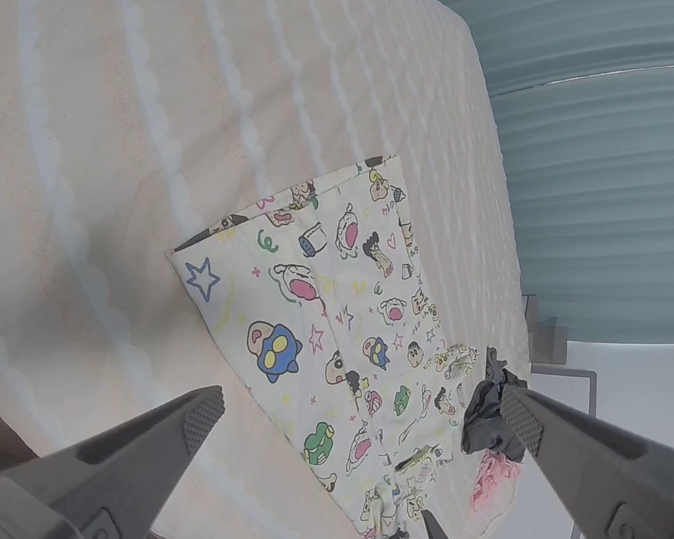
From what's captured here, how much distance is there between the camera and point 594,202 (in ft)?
3.788

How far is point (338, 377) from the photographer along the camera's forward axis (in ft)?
0.958

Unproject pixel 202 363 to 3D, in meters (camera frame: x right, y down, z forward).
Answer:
(-0.101, 0.070, 0.205)

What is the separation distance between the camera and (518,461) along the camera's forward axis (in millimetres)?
822

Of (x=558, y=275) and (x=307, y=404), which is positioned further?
(x=558, y=275)

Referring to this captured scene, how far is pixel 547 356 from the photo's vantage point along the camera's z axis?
160.6 cm

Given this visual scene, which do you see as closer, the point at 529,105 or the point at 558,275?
the point at 529,105

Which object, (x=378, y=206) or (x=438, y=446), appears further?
(x=438, y=446)

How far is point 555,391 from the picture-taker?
142.0cm

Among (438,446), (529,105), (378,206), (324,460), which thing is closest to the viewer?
(324,460)

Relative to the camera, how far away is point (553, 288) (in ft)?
5.163

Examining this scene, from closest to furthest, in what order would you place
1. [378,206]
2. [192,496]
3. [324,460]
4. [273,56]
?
1. [192,496]
2. [273,56]
3. [324,460]
4. [378,206]

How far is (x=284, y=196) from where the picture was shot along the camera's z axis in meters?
0.264

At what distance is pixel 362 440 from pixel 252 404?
0.559 feet

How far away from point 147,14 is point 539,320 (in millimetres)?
2343

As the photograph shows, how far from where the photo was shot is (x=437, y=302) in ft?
1.726

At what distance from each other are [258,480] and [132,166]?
277 mm

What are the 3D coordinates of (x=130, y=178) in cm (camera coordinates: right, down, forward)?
(-13.7, -5.8, 16.6)

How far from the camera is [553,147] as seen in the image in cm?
114.9

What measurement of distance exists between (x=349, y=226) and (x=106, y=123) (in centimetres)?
24.6

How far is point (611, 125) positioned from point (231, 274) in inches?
65.67

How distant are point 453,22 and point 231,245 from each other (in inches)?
41.41

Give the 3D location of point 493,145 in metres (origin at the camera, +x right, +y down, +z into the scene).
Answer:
(0.591, -0.470, 0.957)
